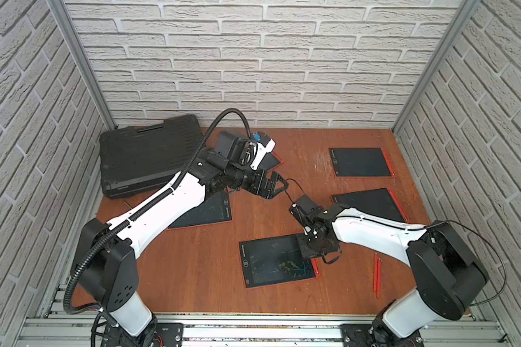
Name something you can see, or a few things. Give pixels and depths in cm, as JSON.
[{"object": "black plastic tool case", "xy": [141, 157], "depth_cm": 106.4}]
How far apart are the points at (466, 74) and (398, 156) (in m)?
0.367
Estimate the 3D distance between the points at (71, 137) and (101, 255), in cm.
63.0
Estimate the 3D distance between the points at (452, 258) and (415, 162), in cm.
74.2
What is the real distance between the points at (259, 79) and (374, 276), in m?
0.747
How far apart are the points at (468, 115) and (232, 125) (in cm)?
80.6
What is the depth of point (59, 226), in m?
0.920
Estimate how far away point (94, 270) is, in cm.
46.7
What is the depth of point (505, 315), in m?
0.763
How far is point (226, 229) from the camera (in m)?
0.952
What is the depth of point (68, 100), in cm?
95.9
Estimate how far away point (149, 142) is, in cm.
114.4
